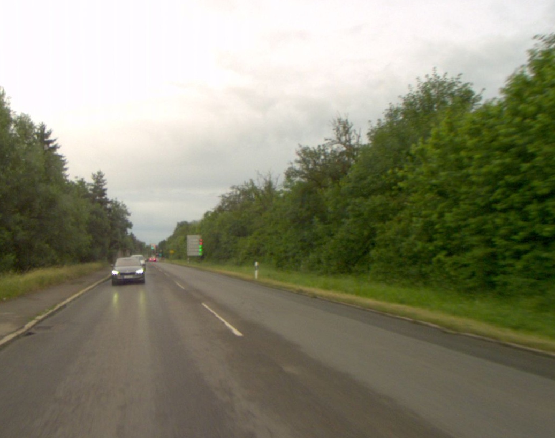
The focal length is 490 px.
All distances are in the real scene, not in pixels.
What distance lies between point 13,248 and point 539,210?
861 inches

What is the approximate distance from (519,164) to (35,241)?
21601 millimetres

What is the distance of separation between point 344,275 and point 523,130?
12.4m

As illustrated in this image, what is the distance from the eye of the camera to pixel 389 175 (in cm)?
2675

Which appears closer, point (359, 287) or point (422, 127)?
point (359, 287)

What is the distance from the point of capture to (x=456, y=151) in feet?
61.6

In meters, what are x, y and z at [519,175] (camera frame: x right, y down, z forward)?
(6.03, -1.07, 15.58)

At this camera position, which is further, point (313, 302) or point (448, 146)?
point (448, 146)

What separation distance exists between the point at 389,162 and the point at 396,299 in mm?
11541

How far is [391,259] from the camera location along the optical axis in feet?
73.3

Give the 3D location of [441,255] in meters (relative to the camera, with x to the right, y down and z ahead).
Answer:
(5.17, 1.32, 18.86)

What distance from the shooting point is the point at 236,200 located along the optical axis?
64887mm

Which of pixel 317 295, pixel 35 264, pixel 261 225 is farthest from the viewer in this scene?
pixel 261 225

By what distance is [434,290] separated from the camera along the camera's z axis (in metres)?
18.3

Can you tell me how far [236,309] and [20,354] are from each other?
24.5 feet

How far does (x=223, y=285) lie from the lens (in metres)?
24.1

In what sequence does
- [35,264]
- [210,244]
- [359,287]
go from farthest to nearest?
[210,244] → [35,264] → [359,287]

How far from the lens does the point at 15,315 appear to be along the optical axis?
11.4m

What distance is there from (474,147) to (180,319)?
9.89m

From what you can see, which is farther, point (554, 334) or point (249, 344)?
point (554, 334)

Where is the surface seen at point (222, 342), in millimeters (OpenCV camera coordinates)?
(-1054, 2255, 8898)

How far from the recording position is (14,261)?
2194 cm

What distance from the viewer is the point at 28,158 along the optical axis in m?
23.3
